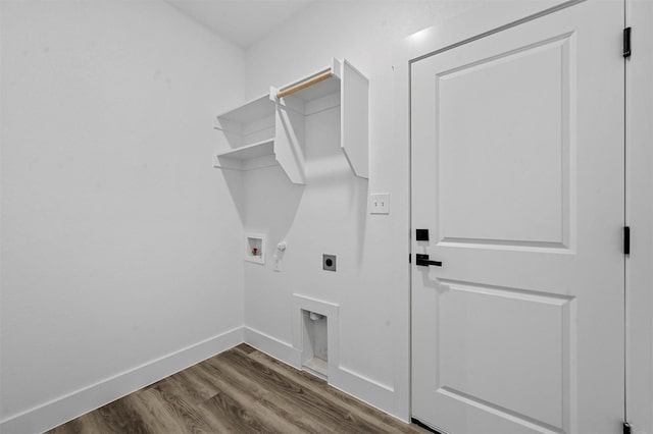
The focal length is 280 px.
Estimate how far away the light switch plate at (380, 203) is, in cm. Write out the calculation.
Endpoints: (378, 193), (378, 214)
Actual size ≈ 12.2 cm
Size in pixels = 214 - 193 = 21 px
Depth = focal length × actual size / size in pixels = 280 × 12.2 / 21 = 162.7 cm
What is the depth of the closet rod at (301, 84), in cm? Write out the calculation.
Endpoints: (276, 96), (332, 72)
Actual size ≈ 35.1 cm
Size in pixels = √((332 - 276)² + (96 - 72)²) = 61 px
Depth = focal length × actual size / size in pixels = 280 × 35.1 / 61 = 161.1 cm
